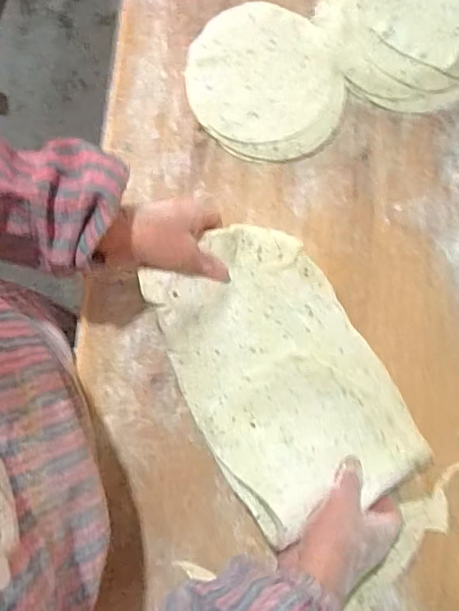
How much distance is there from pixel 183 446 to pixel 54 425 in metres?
0.193

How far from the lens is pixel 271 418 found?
481 millimetres

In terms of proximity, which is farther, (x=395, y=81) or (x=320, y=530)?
(x=395, y=81)

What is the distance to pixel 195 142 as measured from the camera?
0.526 meters

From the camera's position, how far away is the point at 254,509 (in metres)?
0.434

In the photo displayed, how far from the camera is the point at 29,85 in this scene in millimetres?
1462

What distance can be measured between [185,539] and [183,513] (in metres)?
0.021

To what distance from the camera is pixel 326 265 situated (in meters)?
0.522

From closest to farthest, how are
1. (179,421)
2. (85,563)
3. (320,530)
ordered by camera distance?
(85,563) < (320,530) < (179,421)

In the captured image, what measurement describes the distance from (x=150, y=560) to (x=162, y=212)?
0.981 ft

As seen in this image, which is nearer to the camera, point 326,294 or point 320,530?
point 320,530

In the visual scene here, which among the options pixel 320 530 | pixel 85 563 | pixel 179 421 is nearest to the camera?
pixel 85 563

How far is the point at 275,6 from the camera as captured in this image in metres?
0.540

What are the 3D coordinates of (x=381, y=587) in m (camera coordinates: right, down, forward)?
(0.128, 0.239, 0.492)

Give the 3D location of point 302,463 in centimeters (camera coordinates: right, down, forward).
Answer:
(5.9, 12.9, 46.4)

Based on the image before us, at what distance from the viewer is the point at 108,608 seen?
0.460m

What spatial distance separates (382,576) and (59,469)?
0.323m

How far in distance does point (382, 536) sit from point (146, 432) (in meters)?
0.209

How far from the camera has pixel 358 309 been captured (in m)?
0.518

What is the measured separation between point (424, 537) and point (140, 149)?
0.449 m

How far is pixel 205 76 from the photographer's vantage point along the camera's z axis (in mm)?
524

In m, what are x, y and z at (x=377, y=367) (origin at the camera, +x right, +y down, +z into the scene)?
(0.137, 0.054, 0.510)
